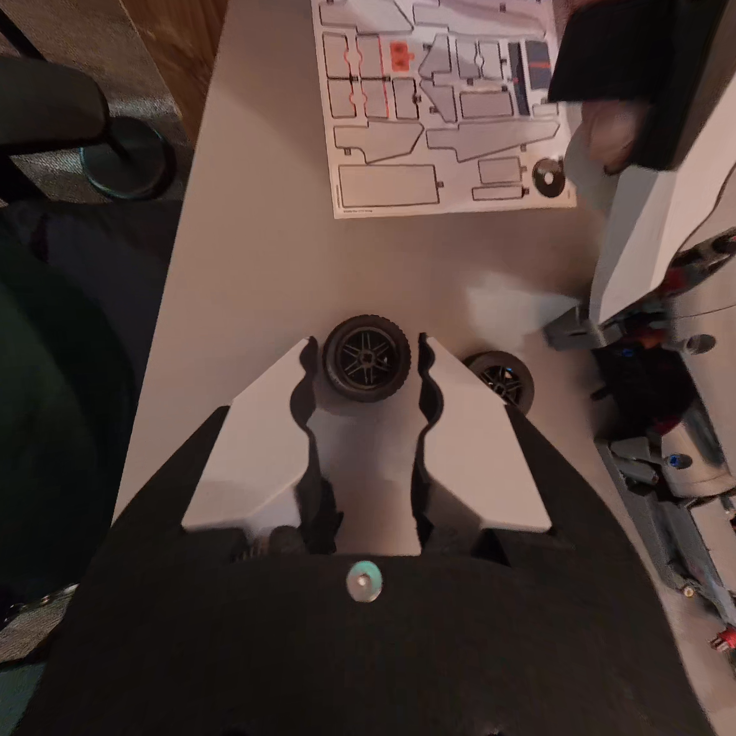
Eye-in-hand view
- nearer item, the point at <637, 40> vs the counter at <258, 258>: point at <637, 40>
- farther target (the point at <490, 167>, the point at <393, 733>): point at <490, 167>
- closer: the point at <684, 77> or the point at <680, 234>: point at <684, 77>
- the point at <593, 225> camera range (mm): 192
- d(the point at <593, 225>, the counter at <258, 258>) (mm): 203
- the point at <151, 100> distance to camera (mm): 913
